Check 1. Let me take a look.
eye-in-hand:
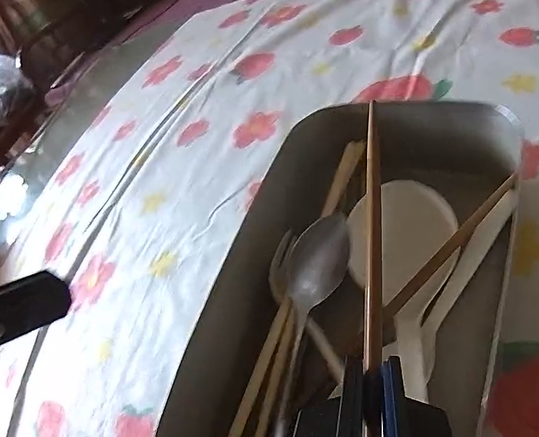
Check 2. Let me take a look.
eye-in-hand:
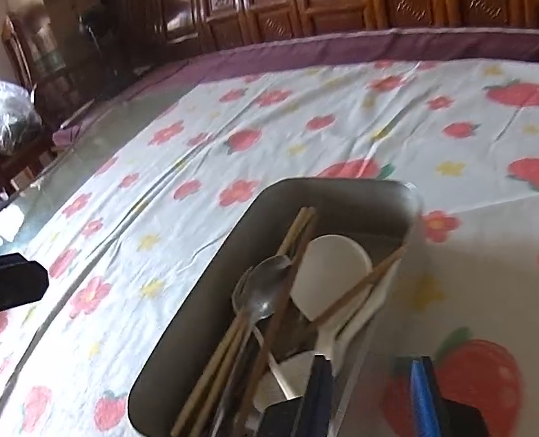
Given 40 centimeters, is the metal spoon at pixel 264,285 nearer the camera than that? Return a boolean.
True
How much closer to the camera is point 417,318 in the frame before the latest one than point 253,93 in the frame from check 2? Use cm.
49.2
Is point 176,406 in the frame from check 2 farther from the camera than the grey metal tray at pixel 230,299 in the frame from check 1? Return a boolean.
True
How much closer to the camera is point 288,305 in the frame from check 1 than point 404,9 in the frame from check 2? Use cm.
91.0
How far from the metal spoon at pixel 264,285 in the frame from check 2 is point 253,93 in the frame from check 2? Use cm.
45.9
